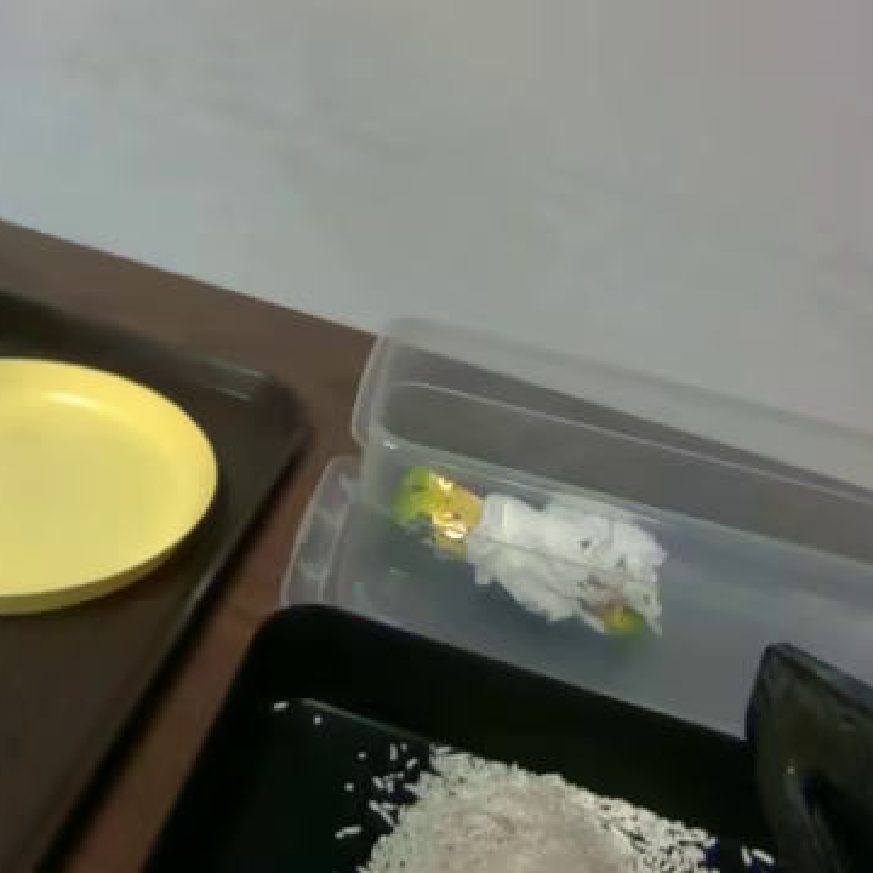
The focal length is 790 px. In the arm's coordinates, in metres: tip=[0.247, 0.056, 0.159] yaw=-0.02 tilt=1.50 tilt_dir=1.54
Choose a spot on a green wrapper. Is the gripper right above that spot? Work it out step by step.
Green wrapper: at (430, 500)
Where the gripper would land: below the picture
Offset right in the picture ≈ 0.061 m
Offset up in the picture ≈ 0.248 m
Picture right, in the arm's axes = (cos(yaw), sin(yaw)) = (cos(-0.02), sin(-0.02)) = (1.000, -0.020)
Picture up, in the arm's axes = (-sin(yaw), cos(yaw)) = (0.020, 1.000)
Move = offset right × picture right + offset up × picture up = 0.061 × (1.000, -0.020) + 0.248 × (0.020, 1.000) = (0.066, 0.247) m
Target = tip + move = (0.247, 0.056) + (0.066, 0.247) = (0.313, 0.303) m
Distance to move = √(0.066² + 0.247²) = 0.256 m
Lined up (within 0.02 m)? 0.256 ≥ 0.02, so no
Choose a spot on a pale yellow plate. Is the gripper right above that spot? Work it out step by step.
Pale yellow plate: at (1, 476)
Where the gripper would land: below the picture
Offset right in the picture ≈ -0.143 m
Offset up in the picture ≈ 0.253 m
Picture right, in the arm's axes = (cos(yaw), sin(yaw)) = (cos(-0.02), sin(-0.02)) = (1.000, -0.020)
Picture up, in the arm's axes = (-sin(yaw), cos(yaw)) = (0.020, 1.000)
Move = offset right × picture right + offset up × picture up = -0.143 × (1.000, -0.020) + 0.253 × (0.020, 1.000) = (-0.138, 0.256) m
Target = tip + move = (0.247, 0.056) + (-0.138, 0.256) = (0.109, 0.312) m
Distance to move = √((-0.138)² + 0.256²) = 0.291 m
Lined up (within 0.02 m)? 0.291 ≥ 0.02, so no
